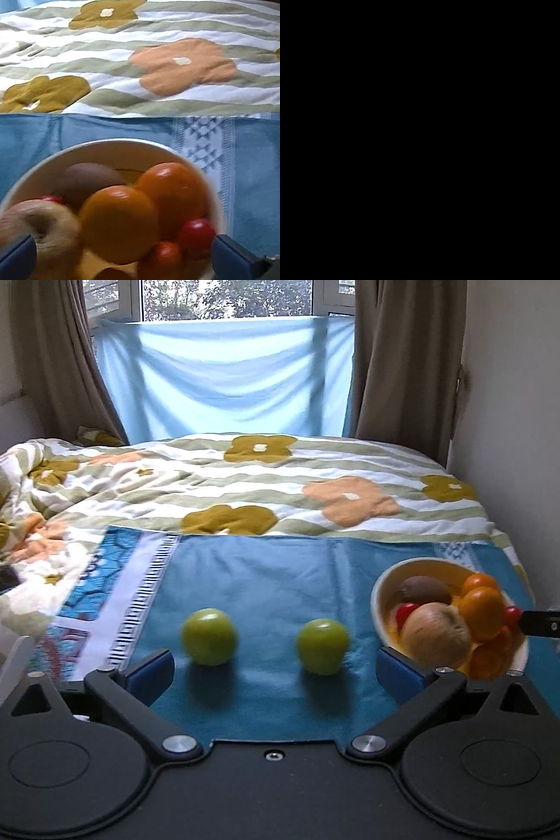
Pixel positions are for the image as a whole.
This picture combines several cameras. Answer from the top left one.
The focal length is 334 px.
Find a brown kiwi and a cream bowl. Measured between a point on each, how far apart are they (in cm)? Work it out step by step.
Brown kiwi: at (88, 179), depth ≈ 30.3 cm
Cream bowl: at (28, 177), depth ≈ 32.4 cm
Gap in the image plane ≈ 6.3 cm
Depth gap = 32.4 - 30.3 = 2.1 cm
Distance = √(gap in the image plane² + depth gap²) = √(6.3² + 2.1²) = 6.6 cm
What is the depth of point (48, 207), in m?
0.252
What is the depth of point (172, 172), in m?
0.275
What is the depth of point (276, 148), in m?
0.340
